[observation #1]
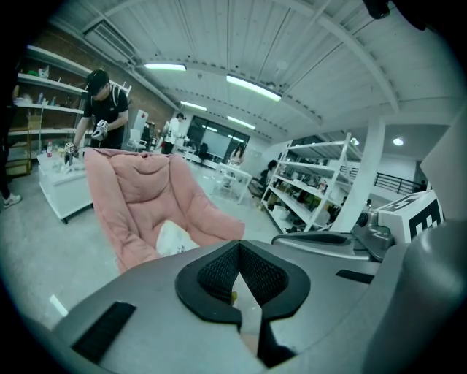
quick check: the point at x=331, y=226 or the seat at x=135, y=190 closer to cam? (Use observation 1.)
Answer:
seat at x=135, y=190
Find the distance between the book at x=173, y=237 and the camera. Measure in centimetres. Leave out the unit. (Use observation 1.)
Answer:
46
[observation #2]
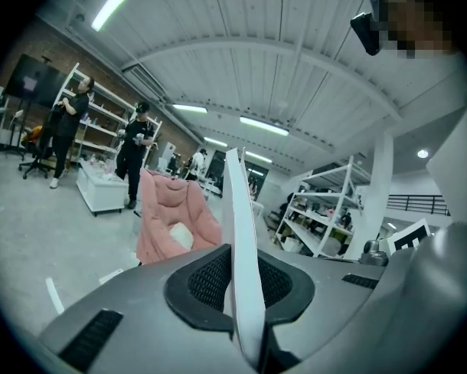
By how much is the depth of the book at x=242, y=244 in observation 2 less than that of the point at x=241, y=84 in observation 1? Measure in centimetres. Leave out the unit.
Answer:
167
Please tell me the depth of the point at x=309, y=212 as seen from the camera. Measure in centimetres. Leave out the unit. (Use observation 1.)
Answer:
180
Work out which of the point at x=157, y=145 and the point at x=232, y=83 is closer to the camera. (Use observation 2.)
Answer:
point at x=232, y=83
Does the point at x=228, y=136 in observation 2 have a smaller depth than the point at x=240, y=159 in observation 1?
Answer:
No
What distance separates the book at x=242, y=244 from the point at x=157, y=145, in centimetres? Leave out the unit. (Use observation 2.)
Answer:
491
